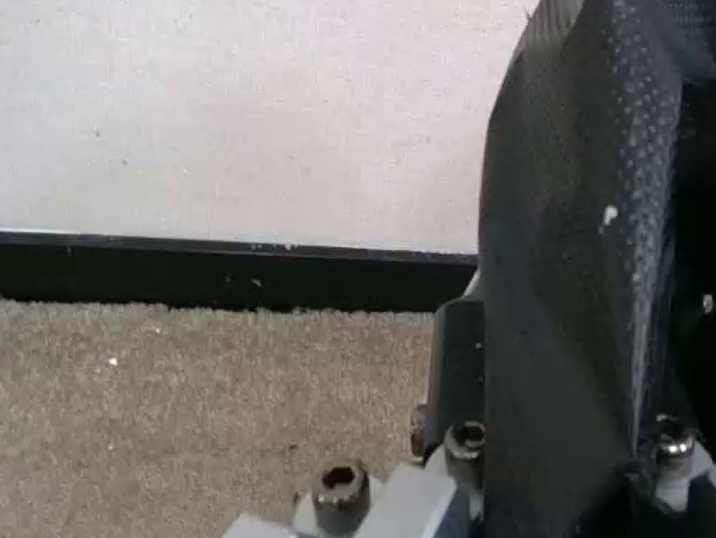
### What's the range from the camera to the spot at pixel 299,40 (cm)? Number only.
51.2

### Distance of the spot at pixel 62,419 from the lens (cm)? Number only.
56.8

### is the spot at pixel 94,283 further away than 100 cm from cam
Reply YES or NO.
NO.

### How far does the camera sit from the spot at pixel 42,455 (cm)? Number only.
55.0

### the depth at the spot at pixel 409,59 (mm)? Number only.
521

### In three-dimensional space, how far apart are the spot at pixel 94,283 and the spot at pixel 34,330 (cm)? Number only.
5.2

